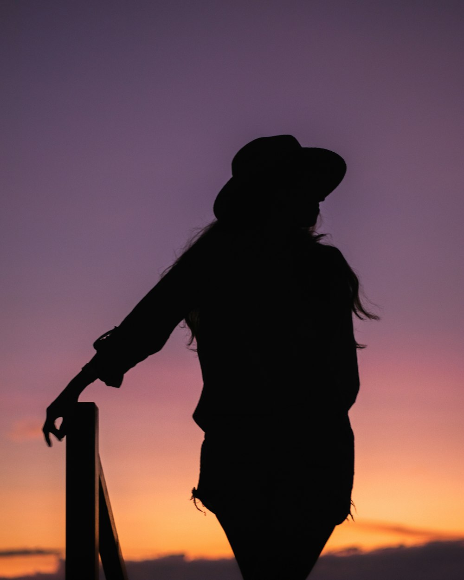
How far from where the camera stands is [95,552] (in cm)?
246

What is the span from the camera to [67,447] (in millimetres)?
2568

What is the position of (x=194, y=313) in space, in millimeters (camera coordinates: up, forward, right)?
(-105, 3021, -167)

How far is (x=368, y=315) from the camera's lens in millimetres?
3035

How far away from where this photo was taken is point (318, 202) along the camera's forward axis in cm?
303

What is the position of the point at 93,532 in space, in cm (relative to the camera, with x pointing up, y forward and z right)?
(-88, 246, -50)

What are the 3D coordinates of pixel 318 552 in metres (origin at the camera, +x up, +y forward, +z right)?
(-0.99, 2.56, 0.33)

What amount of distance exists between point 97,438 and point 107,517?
36cm

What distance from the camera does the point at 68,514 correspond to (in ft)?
8.16

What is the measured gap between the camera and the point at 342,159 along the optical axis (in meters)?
3.15

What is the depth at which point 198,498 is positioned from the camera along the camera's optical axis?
2.73 m

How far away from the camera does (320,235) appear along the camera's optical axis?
306cm

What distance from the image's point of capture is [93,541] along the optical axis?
246 centimetres

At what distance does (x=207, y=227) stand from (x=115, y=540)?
4.61ft
